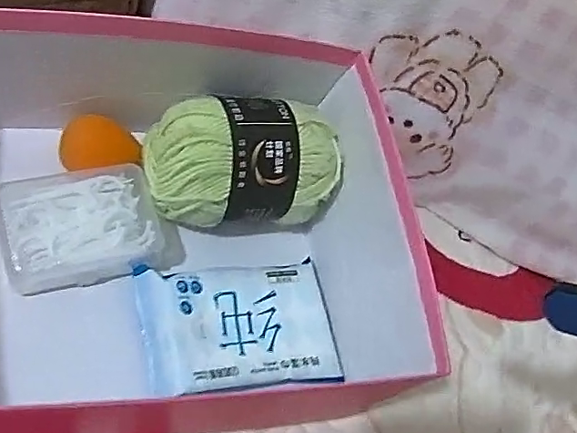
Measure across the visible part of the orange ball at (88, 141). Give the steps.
Actual size ≈ 4.5 cm
Edges: (58, 145), (135, 137)
Apparent size = √((135 - 58)² + (145 - 137)²) = 77 px
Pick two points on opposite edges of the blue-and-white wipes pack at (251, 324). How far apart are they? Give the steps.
Actual size ≈ 11.4 cm
Edges: (142, 334), (329, 318)
Apparent size = √((329 - 142)² + (334 - 318)²) = 188 px
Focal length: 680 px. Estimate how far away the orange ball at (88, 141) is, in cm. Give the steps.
Distance = focal length × actual size / apparent size = 680 × 4.5 / 77 = 39.7 cm
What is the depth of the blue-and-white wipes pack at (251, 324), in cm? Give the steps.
Distance = focal length × actual size / apparent size = 680 × 11.4 / 188 = 41.2 cm
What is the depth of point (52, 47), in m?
0.313
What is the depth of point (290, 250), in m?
0.435
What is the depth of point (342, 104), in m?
0.396
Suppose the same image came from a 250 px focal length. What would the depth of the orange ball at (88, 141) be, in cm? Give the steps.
Distance = focal length × actual size / apparent size = 250 × 4.5 / 77 = 14.6 cm
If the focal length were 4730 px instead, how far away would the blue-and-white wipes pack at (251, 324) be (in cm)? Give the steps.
Distance = focal length × actual size / apparent size = 4730 × 11.4 / 188 = 286.8 cm
